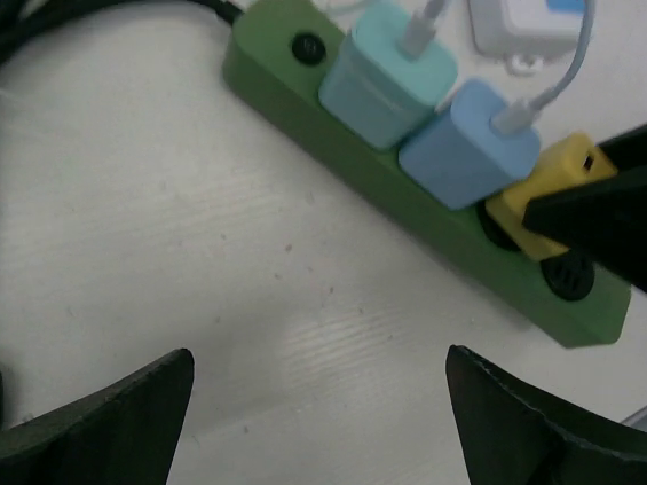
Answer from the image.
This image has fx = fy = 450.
After mirroring the image horizontally, which of the two has the larger x coordinate, the green socket strip or the pale blue charger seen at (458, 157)?

the green socket strip

If the green socket strip got shoved toward the pale blue charger, would it move to the right from the camera's view?

yes

